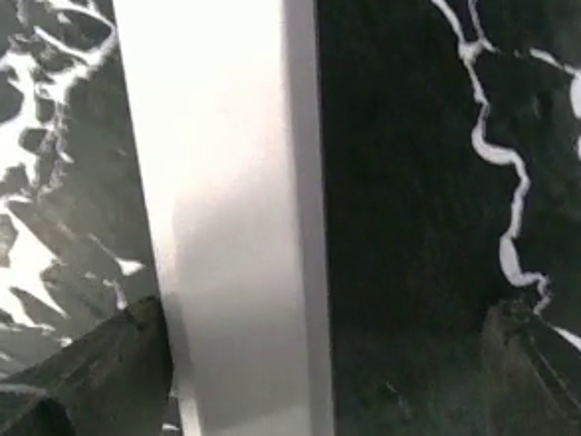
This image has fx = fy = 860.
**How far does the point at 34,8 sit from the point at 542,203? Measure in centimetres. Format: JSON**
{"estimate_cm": 8}

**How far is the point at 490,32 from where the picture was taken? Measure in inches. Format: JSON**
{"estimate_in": 5}

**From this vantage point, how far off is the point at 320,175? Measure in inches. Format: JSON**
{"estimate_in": 6}

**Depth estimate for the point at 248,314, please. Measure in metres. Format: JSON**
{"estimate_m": 0.15}

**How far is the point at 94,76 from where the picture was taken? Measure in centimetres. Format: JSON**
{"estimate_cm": 14}

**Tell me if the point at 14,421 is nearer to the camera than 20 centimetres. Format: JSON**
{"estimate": true}

